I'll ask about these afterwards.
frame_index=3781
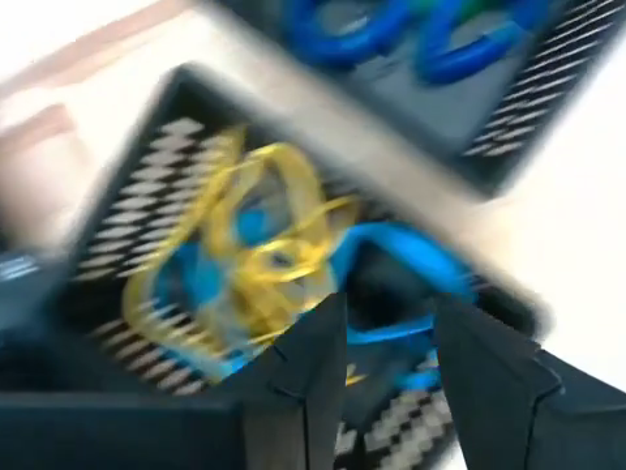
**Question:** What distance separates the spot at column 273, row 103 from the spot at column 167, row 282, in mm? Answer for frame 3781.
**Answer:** 97 mm

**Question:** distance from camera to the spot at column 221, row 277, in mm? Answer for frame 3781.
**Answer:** 199 mm

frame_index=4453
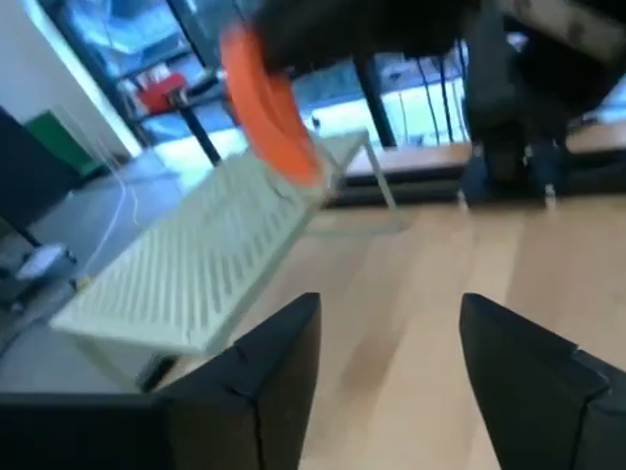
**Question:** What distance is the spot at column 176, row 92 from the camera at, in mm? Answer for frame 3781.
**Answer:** 151 mm

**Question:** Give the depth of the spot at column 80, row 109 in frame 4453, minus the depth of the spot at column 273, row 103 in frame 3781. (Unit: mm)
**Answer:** 4436 mm

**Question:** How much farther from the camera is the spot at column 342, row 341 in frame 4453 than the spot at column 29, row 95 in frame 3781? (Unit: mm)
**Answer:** 242 mm

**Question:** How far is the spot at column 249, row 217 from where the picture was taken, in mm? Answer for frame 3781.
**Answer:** 197 mm

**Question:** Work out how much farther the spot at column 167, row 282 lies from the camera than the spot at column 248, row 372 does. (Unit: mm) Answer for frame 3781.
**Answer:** 140 mm

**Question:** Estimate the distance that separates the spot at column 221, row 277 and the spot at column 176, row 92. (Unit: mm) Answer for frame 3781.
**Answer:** 84 mm

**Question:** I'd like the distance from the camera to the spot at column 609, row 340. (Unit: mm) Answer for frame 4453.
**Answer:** 329 mm

